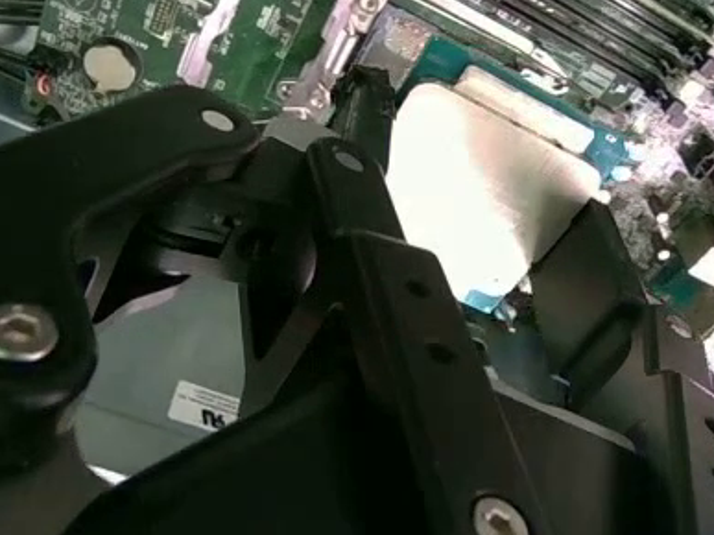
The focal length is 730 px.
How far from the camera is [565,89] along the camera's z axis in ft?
0.94

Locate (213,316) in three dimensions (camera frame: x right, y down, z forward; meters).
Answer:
(-0.055, 0.018, 0.290)

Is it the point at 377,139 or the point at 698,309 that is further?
the point at 698,309

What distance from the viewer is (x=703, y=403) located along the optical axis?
9.7cm

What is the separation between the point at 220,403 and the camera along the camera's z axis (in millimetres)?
263

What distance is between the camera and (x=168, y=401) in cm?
25.5

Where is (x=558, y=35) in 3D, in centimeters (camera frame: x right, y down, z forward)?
(7.8, -9.0, 27.2)

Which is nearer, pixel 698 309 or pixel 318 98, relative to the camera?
pixel 318 98

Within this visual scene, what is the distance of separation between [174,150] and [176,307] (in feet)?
0.64

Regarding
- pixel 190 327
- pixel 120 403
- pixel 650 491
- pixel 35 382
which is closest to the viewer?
pixel 35 382

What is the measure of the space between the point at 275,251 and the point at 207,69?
5.93 inches

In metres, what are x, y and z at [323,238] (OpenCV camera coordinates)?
(-0.004, -0.004, 0.099)

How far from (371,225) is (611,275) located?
0.06 meters

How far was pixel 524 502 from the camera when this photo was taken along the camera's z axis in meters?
0.07

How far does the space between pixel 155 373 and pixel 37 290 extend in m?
0.20

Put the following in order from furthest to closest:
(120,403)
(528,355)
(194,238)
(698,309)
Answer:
1. (528,355)
2. (698,309)
3. (120,403)
4. (194,238)

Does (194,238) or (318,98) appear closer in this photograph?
(194,238)

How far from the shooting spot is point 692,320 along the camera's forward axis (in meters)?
0.33

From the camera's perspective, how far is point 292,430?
0.248 feet

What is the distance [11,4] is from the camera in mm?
297

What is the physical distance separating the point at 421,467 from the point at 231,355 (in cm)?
22.1

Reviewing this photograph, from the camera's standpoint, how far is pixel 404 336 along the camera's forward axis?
80 millimetres

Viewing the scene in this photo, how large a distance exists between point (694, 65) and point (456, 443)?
0.24 m
